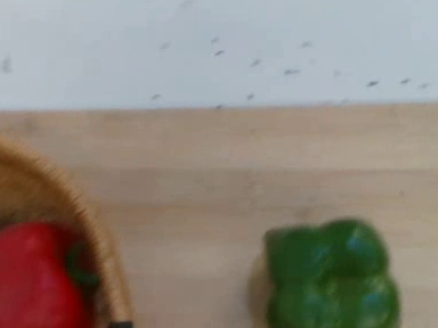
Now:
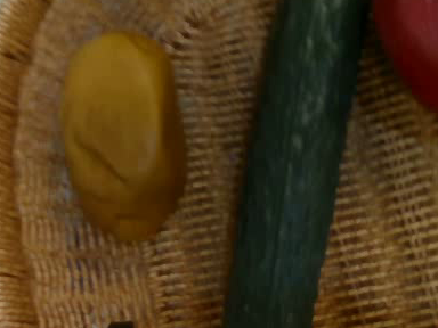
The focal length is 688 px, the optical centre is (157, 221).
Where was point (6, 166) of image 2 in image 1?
out of view
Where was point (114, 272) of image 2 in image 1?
out of view
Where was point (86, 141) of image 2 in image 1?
out of view
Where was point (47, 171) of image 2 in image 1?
out of view
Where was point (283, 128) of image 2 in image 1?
out of view
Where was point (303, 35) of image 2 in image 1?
out of view
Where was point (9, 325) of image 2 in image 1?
out of view
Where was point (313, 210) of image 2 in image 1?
out of view
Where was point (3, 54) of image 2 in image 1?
out of view
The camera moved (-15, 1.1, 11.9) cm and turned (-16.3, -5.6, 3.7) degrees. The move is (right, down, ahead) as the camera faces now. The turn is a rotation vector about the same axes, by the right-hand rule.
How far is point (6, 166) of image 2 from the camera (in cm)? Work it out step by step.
In image 1: out of view, so can't triangulate
Depth by eye ~ 30.0 cm
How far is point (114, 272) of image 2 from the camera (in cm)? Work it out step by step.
In image 1: out of view, so can't triangulate
Depth by eye ~ 31.8 cm
